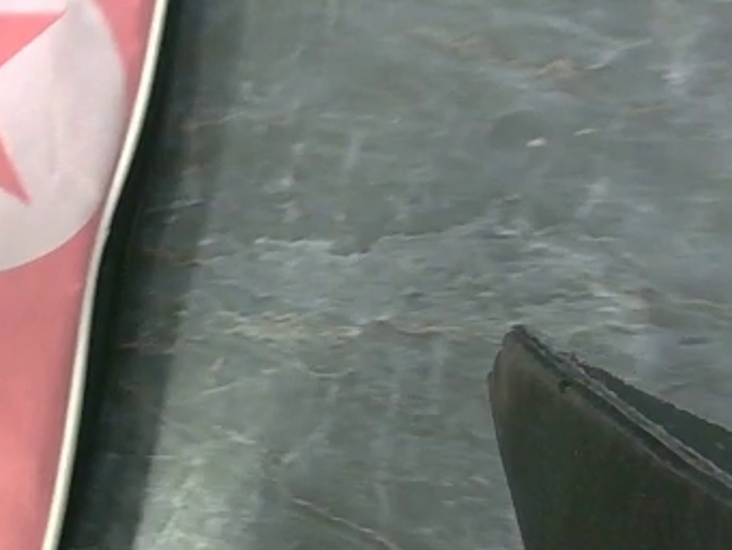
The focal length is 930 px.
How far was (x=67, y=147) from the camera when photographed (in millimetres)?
213

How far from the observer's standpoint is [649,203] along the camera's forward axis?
238 mm

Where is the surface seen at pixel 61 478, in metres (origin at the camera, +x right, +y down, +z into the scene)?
(-0.068, 0.045, 0.202)

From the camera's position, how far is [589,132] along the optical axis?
0.246 metres

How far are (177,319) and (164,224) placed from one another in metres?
0.028

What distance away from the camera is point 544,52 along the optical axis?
0.841 ft

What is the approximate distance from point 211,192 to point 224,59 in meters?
0.043

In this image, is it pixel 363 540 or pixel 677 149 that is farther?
pixel 677 149

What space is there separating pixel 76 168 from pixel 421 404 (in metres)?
0.100

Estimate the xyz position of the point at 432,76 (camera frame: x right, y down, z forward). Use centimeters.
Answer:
(1.7, -5.4, 25.7)

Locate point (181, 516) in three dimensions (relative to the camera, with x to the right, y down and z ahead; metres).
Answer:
(-0.045, 0.058, 0.223)

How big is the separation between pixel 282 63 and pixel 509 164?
7.1 cm

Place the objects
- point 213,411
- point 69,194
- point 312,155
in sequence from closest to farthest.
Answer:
point 69,194 < point 213,411 < point 312,155

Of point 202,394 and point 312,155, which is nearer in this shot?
point 202,394

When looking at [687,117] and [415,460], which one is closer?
[415,460]

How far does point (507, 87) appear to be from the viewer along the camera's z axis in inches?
9.99

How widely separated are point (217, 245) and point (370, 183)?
0.044 m

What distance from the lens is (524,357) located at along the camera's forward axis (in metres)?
0.138

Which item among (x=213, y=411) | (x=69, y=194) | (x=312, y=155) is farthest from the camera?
(x=312, y=155)

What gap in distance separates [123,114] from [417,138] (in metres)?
0.079

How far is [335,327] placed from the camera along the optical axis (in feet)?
0.773

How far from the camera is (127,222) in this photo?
25.3 cm

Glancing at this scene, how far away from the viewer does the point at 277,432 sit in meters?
0.228
